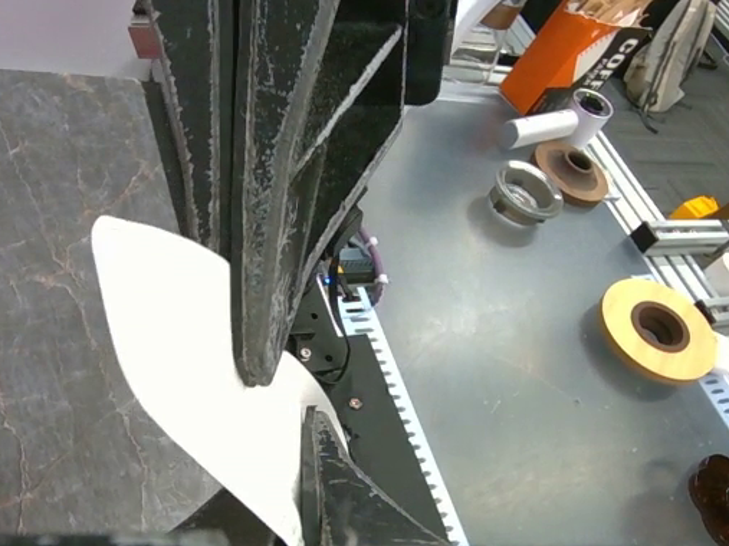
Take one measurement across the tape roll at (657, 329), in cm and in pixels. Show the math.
Actual size ≈ 11.9 cm
Edge pixels: (612, 286), (702, 376)
Apparent size = √((702 - 612)² + (376 - 286)²) = 127 px
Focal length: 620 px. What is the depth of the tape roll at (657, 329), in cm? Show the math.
Distance = focal length × actual size / apparent size = 620 × 11.9 / 127 = 58.1 cm
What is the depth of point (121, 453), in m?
0.410
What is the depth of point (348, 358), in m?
0.492
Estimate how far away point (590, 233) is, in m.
0.704
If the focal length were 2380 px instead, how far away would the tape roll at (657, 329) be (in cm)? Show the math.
Distance = focal length × actual size / apparent size = 2380 × 11.9 / 127 = 223.0 cm
